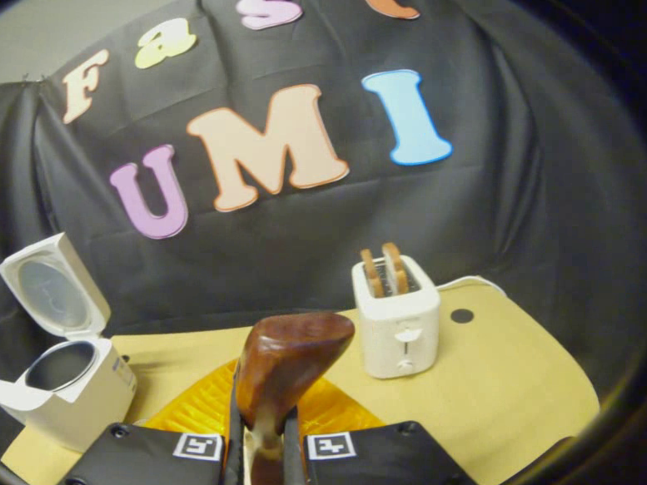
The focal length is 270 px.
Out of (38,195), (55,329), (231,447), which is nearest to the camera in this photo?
(231,447)

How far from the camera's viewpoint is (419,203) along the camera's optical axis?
25.75 inches

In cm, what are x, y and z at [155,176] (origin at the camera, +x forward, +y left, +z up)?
(62.4, 45.9, 21.9)

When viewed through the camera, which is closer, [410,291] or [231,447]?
[231,447]

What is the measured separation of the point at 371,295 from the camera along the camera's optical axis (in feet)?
1.332

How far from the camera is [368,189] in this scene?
0.659 metres

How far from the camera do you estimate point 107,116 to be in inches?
21.82

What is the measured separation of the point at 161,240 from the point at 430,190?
761mm

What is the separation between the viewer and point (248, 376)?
0.233ft

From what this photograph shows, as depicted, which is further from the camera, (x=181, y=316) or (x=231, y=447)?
(x=181, y=316)

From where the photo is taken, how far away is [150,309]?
0.726 meters

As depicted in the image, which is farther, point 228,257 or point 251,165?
point 228,257

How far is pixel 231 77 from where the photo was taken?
550mm

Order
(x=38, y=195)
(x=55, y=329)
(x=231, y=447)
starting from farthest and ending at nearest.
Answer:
(x=38, y=195), (x=55, y=329), (x=231, y=447)

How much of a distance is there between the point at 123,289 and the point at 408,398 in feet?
2.909

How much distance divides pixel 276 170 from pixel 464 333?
0.584m

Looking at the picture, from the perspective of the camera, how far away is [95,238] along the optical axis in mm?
645

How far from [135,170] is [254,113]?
398 mm

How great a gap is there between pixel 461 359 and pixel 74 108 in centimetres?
138.3

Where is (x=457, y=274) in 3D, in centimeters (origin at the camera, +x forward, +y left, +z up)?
(69.2, -38.8, -9.4)

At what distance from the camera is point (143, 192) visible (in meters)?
0.638

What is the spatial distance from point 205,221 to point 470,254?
2.429 feet

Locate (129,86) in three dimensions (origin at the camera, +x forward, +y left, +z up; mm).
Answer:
(528, 553, 573)
